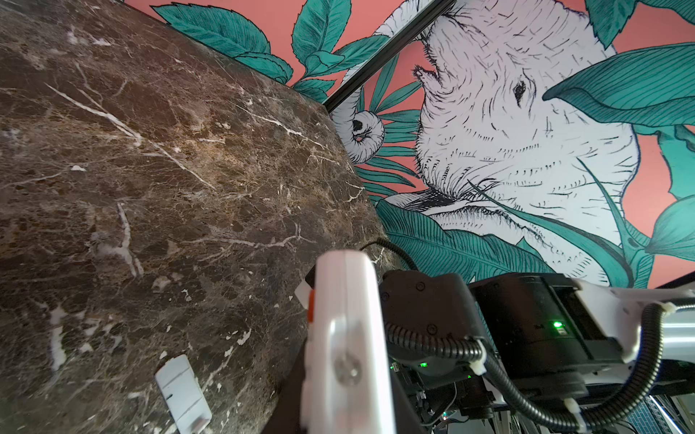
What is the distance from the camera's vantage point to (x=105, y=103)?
26.6 centimetres

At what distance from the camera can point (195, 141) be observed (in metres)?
0.339

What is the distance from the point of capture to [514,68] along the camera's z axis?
63.6 cm

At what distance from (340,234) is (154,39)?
1.432 feet

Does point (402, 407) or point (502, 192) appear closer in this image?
point (402, 407)

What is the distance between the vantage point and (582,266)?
0.608 m

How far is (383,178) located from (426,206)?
6.47 inches

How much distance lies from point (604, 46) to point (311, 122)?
27.71 inches

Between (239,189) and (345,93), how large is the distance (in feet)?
2.017

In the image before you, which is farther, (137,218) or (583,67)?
(583,67)

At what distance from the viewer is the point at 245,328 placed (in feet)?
0.918

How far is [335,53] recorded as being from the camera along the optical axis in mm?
692

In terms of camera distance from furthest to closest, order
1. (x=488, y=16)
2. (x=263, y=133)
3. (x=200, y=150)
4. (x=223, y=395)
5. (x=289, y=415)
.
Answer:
(x=488, y=16), (x=263, y=133), (x=200, y=150), (x=223, y=395), (x=289, y=415)

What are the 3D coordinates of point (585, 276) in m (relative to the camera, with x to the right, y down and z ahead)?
(0.612, 0.156, 0.608)

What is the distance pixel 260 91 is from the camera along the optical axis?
0.535 meters

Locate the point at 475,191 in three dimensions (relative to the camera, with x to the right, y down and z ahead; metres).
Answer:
(0.390, -0.048, 0.702)

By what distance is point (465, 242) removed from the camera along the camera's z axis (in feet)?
2.384
